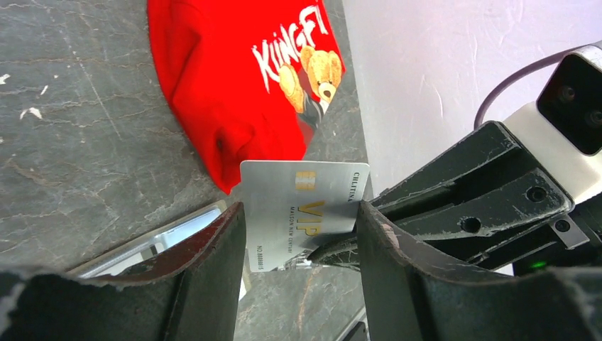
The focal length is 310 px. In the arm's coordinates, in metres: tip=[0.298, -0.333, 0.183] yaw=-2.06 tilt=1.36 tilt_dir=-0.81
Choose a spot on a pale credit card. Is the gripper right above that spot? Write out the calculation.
Pale credit card: at (302, 195)
Going straight down, the gripper lands at: (301, 209)
Gap right in the picture ≈ -0.012 m
Gap up in the picture ≈ 0.004 m
Picture right, in the arm's axes = (cos(yaw), sin(yaw)) = (cos(-2.06), sin(-2.06)) = (-0.470, -0.883)
Picture up, in the arm's axes = (-sin(yaw), cos(yaw)) = (0.883, -0.470)
Move = gap right × picture right + gap up × picture up = -0.012 × (-0.470, -0.883) + 0.004 × (0.883, -0.470) = (0.009, 0.009) m
Target = tip + move = (0.298, -0.333) + (0.009, 0.009) = (0.307, -0.324) m
Distance to move = √(0.009² + 0.009²) = 0.013 m
Lined up (within 0.02 m)? 0.013 < 0.02, so yes
